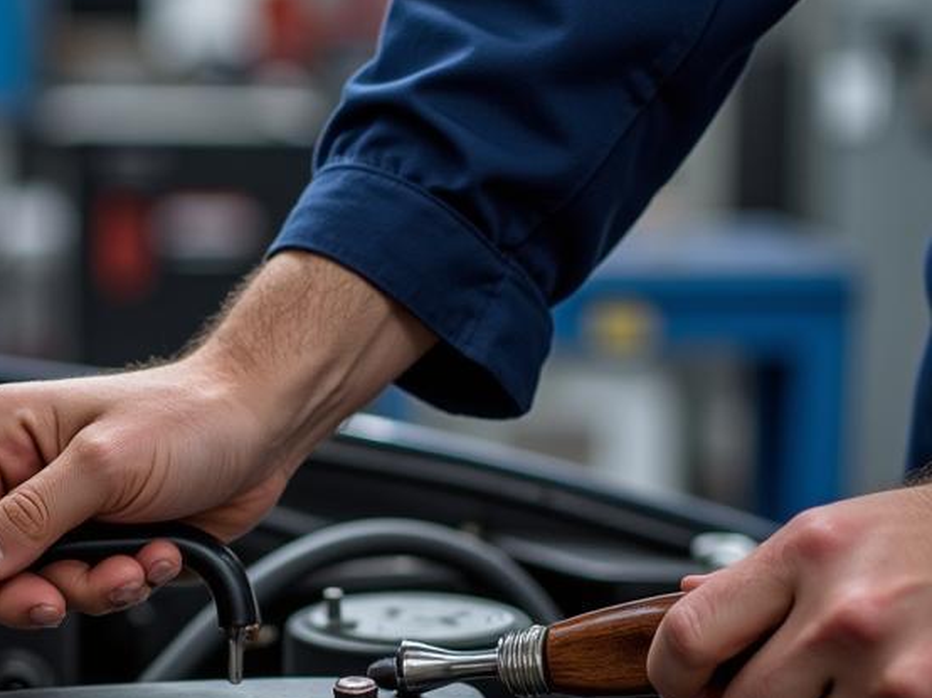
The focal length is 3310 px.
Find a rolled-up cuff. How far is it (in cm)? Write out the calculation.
Pixel: (431, 285)
Edges: (320, 170), (534, 391)
Size in the image = sqrt((534 - 320)^2 + (391 - 170)^2) = 308 px
True size ≈ 12.9 cm
Distance from the camera = focal length * true size / size in the image = 3310 * 12.9 / 308 = 138.6 cm
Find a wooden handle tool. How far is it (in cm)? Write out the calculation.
Pixel: (547, 655)
Edges: (377, 678), (653, 638)
Size in the image = sqrt((653 - 377)^2 + (678 - 638)^2) = 279 px
True size ≈ 10.0 cm
Distance from the camera = focal length * true size / size in the image = 3310 * 10.0 / 279 = 118.6 cm
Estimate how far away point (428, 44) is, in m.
1.406
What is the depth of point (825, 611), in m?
1.102
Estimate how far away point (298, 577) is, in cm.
140.2
